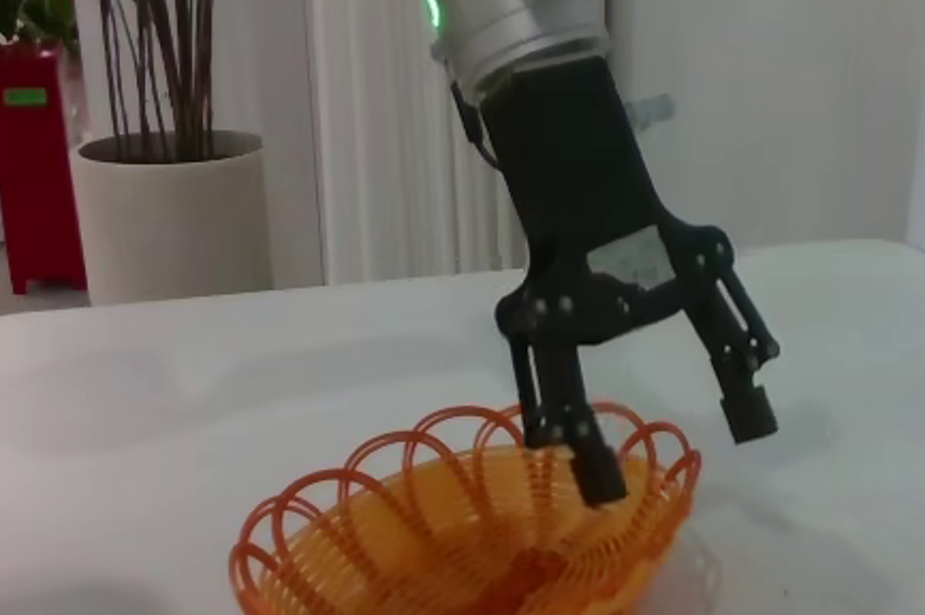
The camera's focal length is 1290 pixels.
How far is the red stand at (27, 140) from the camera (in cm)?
298.9
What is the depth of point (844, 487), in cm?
53.0
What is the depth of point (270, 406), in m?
0.618
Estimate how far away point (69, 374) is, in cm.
66.3
